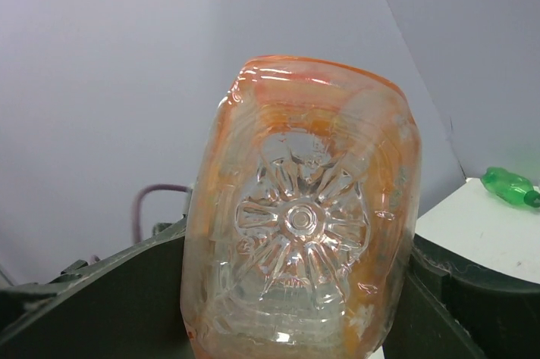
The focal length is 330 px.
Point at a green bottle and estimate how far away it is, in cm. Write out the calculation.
Location: (508, 185)
Endpoints: (506, 202), (519, 176)
Apparent span = √((519 − 506)² + (202 − 176)²) = 29 px
True span ≈ 6.1 cm
Depth = focal length × true span ÷ apparent span = 330 × 6.1 ÷ 29 = 69.4 cm
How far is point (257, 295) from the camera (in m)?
0.09
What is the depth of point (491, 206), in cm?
74.8
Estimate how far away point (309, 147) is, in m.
0.09
